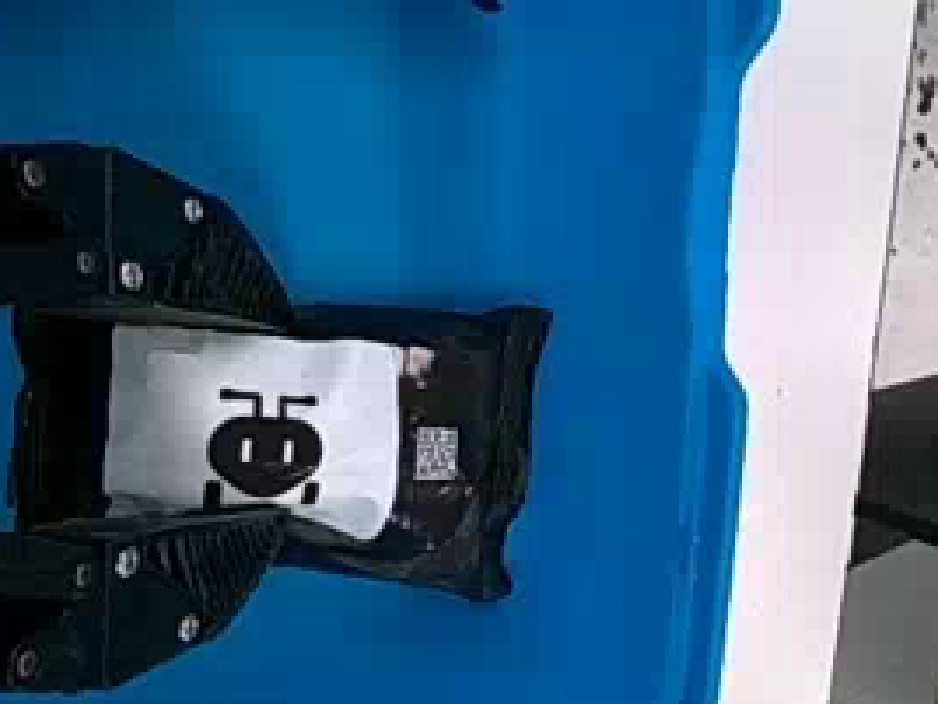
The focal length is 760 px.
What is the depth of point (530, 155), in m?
0.221
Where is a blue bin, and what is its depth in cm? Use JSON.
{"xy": [467, 159], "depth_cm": 21.9}
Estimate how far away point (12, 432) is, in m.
0.170
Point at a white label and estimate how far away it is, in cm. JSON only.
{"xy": [253, 418], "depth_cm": 18.4}
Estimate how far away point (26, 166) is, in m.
0.113
